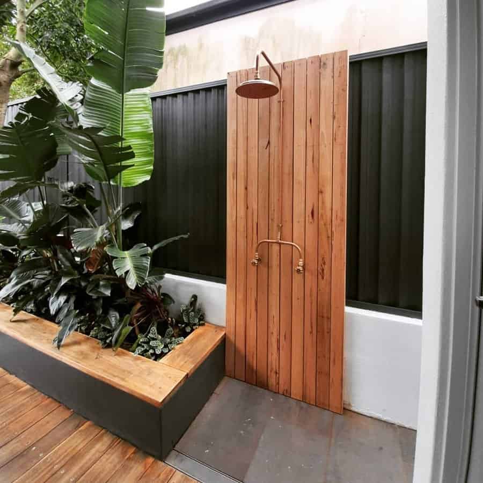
Q: Give me the direct distance from the copper shower pipe at [279, 237] to the large green leaf at [124, 125]. Round it.
A: 1.3 meters.
Q: Counting whichever dimension is longest, which is bigger, the wooden shower screen at [312, 217] or the copper shower pipe at [279, 237]?
A: The wooden shower screen.
Q: Can you tell whether the wooden shower screen at [312, 217] is broader than 1 meter?
A: No.
Q: depth of the large green leaf at [124, 125]
Round it.
A: 2.0 meters.
